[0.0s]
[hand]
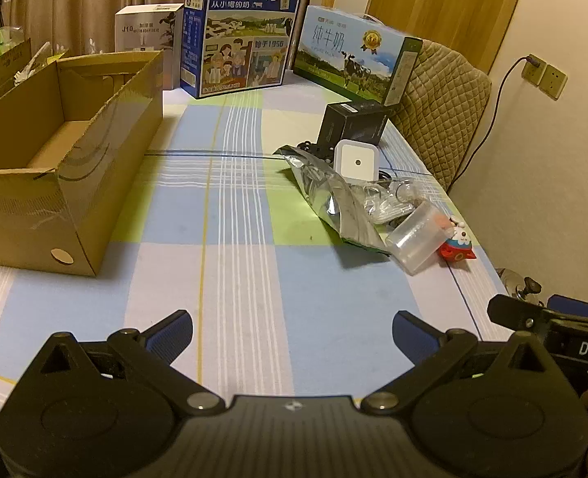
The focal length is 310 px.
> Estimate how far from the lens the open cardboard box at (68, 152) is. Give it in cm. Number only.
17.6
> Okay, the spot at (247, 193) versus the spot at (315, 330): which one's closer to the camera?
spot at (315, 330)
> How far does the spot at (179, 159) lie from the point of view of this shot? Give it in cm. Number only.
40.5
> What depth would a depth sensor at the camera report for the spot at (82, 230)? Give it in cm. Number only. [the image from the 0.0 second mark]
21.6
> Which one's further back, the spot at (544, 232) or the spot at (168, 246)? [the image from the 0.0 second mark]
spot at (544, 232)
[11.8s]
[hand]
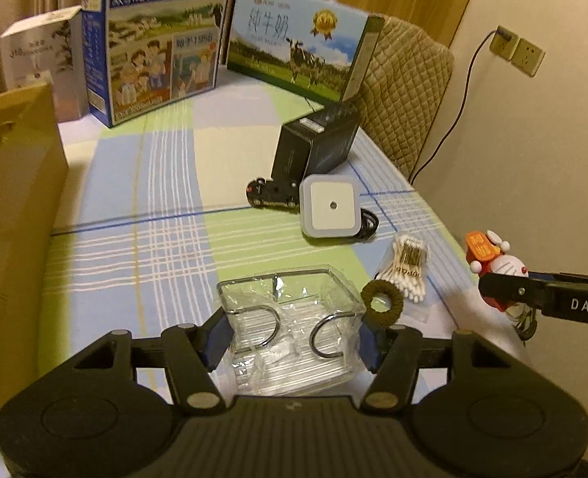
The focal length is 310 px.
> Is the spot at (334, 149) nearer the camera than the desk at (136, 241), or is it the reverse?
desk at (136, 241)
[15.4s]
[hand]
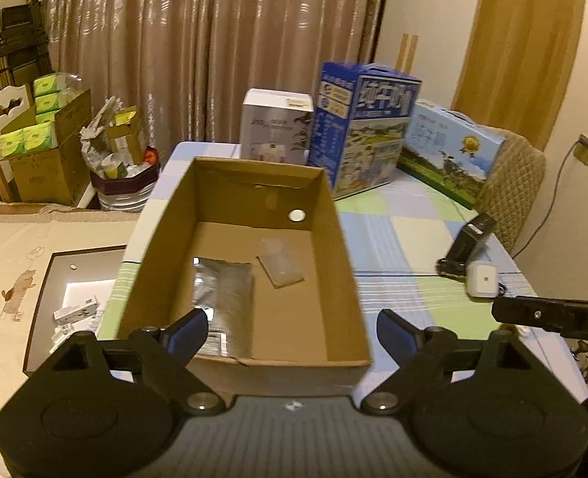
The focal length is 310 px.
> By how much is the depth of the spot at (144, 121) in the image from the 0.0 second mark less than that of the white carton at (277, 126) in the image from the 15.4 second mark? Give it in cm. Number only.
20.2
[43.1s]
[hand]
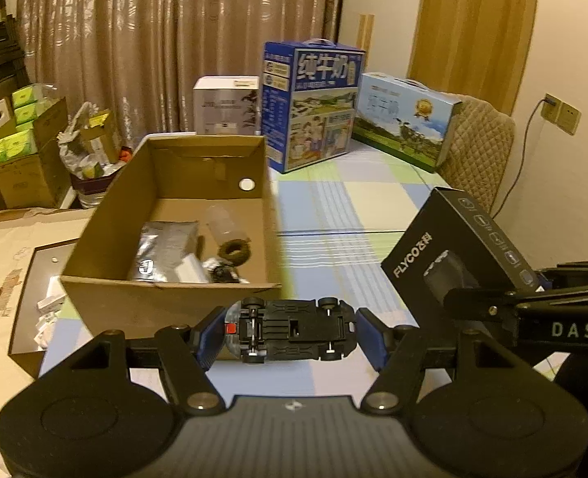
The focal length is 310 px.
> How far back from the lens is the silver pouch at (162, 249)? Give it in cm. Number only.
37.5
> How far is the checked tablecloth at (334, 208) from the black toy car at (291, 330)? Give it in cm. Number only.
45.6
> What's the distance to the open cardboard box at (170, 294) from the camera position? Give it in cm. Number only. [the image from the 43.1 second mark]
24.0
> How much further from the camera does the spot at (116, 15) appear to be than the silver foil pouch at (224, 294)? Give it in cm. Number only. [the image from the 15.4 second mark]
70.4
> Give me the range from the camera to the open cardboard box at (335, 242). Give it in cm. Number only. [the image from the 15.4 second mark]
37.6
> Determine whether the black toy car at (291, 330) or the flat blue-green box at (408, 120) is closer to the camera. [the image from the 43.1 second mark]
black toy car
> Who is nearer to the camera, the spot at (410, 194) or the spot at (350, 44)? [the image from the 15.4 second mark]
spot at (410, 194)
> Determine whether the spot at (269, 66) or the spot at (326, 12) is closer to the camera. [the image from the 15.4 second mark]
spot at (326, 12)
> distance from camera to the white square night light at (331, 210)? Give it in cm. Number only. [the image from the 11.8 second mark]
31.4
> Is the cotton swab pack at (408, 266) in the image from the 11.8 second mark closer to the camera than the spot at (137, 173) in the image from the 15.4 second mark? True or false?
True.
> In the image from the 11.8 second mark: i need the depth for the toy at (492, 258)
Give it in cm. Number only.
20.7
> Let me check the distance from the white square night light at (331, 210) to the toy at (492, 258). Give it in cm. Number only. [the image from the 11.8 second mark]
16.7
